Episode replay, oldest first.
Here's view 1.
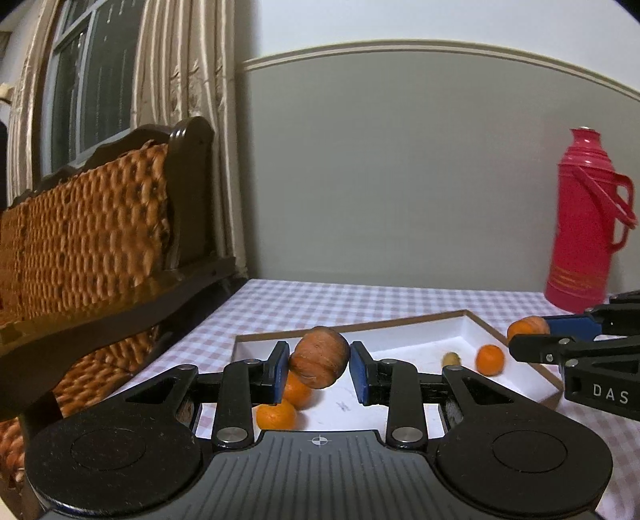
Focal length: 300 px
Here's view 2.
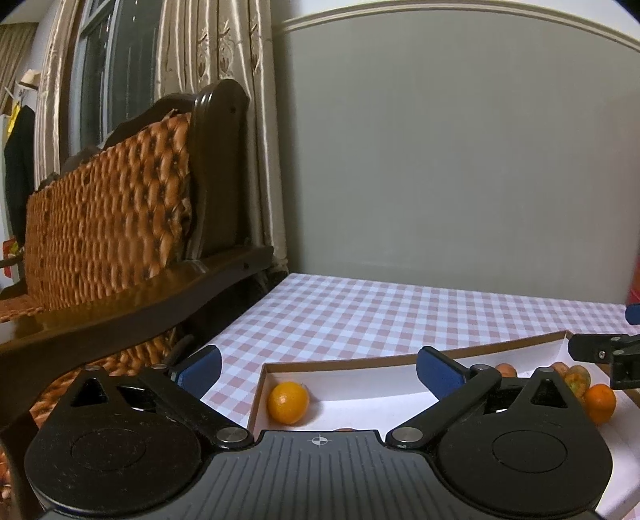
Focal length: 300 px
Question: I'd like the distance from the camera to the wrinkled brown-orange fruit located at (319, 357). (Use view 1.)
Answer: 13.4 centimetres

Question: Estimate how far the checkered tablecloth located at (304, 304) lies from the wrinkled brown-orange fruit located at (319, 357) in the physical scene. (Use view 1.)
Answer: 42.9 centimetres

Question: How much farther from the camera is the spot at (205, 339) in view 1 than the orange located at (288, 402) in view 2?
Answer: 21.5 centimetres

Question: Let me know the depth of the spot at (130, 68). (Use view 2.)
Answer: 97.1 centimetres

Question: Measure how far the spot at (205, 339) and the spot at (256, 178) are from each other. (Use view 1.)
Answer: 41.6 centimetres

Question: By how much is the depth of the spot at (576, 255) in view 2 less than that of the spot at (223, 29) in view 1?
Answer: 11.8 centimetres

